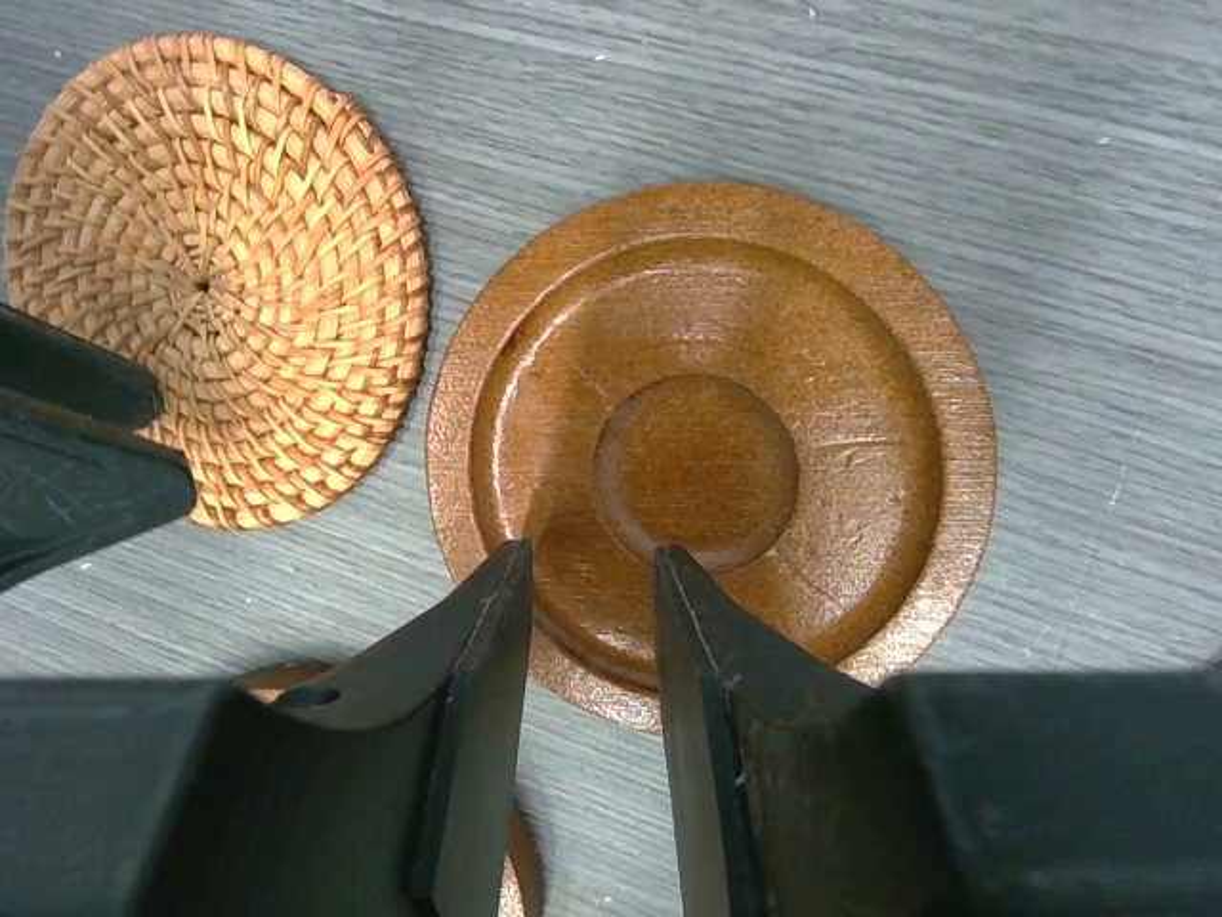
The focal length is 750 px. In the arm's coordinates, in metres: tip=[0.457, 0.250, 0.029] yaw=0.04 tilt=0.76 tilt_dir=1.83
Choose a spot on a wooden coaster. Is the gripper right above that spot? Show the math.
Wooden coaster: at (711, 449)
Where the gripper would land: (594, 551)
Gap right in the picture ~ 0.023 m
Gap up in the picture ~ 0.021 m
Picture right, in the arm's axes = (cos(yaw), sin(yaw)) = (cos(0.04), sin(0.04)) = (0.999, 0.040)
Picture up, in the arm's axes = (-sin(yaw), cos(yaw)) = (-0.040, 0.999)
Move = gap right * picture right + gap up * picture up = 0.023 * (0.999, 0.040) + 0.021 * (-0.040, 0.999) = (0.022, 0.022) m
Goal = tip + move = (0.457, 0.250) + (0.022, 0.022) = (0.479, 0.272) m
Distance to move = sqrt(0.022**2 + 0.022**2) = 0.031 m
Lined up (within 0.02 m)? 0.031 >= 0.02, so no
